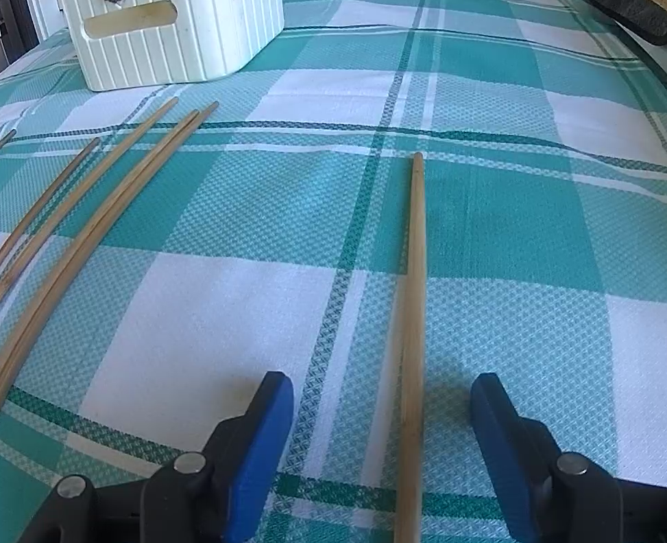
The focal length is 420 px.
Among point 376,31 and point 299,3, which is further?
point 299,3

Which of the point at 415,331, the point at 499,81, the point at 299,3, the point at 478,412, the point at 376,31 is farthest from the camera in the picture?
the point at 299,3

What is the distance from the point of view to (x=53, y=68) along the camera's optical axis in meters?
0.37

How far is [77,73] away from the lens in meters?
0.34

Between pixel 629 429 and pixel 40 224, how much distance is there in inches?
10.98

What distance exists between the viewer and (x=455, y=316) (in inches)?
5.38

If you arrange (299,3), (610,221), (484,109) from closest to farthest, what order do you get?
1. (610,221)
2. (484,109)
3. (299,3)

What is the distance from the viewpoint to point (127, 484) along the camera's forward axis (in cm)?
7.4

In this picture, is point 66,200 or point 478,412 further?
point 66,200

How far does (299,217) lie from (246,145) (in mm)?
66

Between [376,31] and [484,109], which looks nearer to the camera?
[484,109]

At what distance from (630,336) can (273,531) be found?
133 millimetres

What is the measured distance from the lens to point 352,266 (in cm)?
15.4

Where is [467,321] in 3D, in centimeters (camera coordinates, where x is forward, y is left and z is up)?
(13.5, -4.4, -1.7)

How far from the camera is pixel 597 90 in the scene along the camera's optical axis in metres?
0.23

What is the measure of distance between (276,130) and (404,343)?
140mm

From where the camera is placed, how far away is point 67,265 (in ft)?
0.53

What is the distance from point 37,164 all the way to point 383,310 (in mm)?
258

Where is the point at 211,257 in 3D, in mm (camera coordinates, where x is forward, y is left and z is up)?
(163, 49, 6)

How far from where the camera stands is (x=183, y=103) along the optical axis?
0.25 meters

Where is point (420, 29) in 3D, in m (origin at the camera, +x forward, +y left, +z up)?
(0.312, -0.069, 0.207)

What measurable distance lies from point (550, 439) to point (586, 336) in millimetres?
63

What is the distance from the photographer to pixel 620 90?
0.23m
